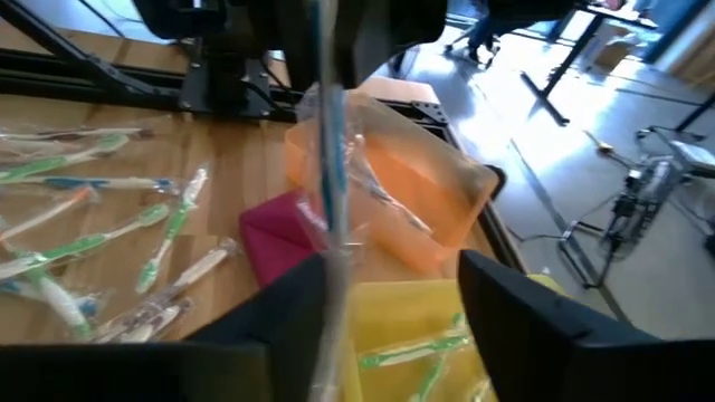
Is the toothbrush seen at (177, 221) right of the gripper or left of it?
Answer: Left.
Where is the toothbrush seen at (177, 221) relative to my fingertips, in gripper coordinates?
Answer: Left: 22.2 centimeters; down: 10.8 centimeters; forward: 27.2 centimeters.
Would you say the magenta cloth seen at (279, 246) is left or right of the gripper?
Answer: Left.
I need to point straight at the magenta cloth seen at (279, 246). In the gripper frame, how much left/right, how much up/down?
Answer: Left: 10.7 centimeters; down: 13.5 centimeters.
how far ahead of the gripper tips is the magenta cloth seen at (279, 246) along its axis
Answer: Roughly 26.6 centimeters.
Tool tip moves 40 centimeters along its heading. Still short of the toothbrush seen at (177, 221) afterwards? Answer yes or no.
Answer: No.
